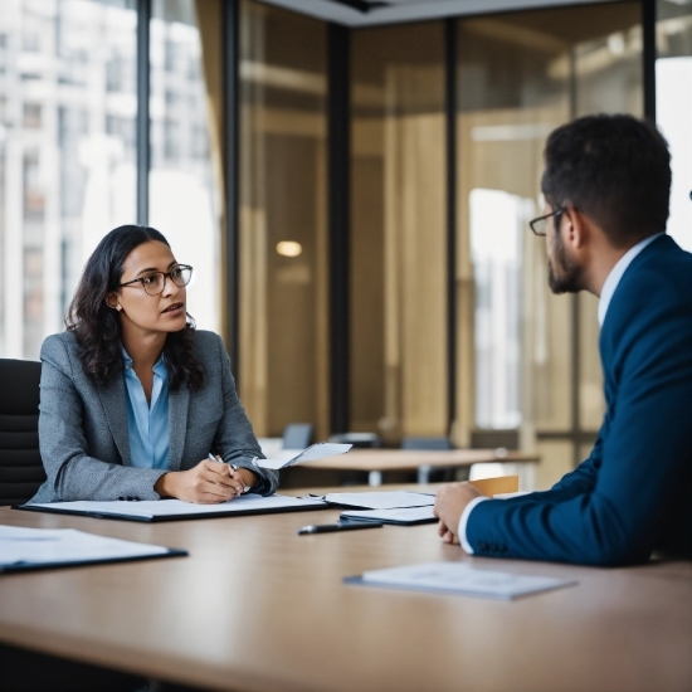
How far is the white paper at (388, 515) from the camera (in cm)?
226.0
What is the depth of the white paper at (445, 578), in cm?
143.0
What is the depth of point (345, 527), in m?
2.040
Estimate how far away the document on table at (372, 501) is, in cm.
261.0
